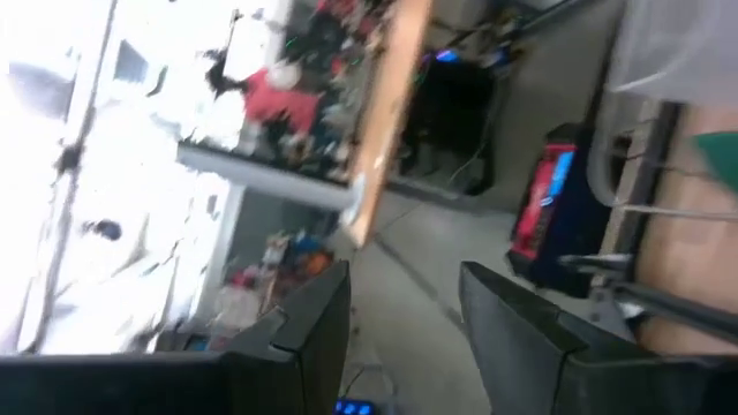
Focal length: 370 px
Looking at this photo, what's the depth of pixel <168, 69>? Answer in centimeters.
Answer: I'd say 342 cm.
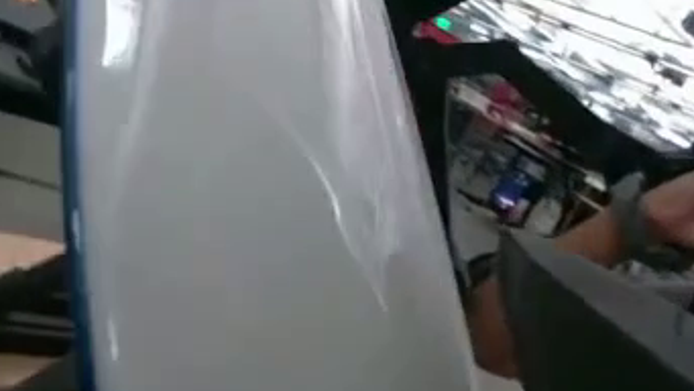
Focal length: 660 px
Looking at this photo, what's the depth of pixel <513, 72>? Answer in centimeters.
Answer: I'd say 60 cm.
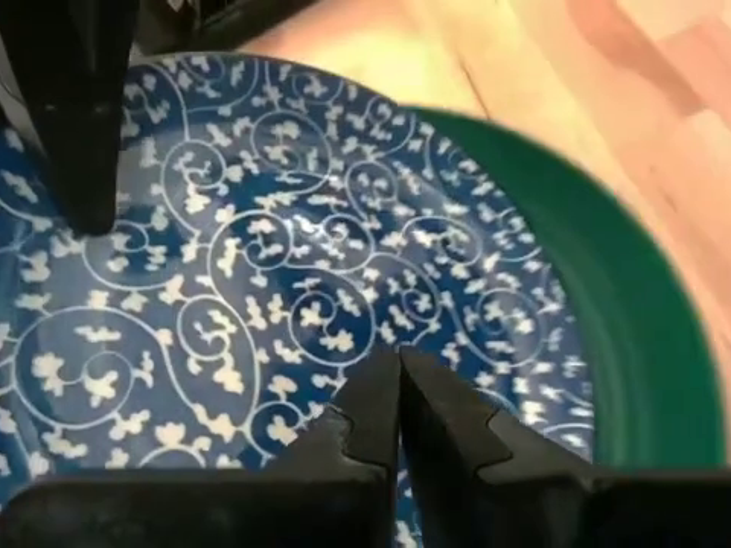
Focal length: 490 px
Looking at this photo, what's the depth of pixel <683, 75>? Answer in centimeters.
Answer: I'd say 23 cm.
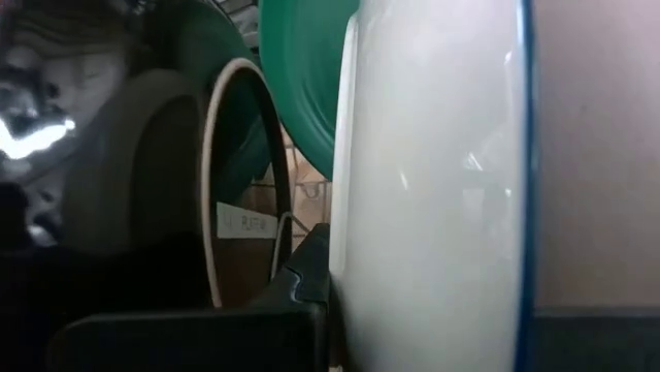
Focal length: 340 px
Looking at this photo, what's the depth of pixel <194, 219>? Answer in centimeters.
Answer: I'd say 11 cm.
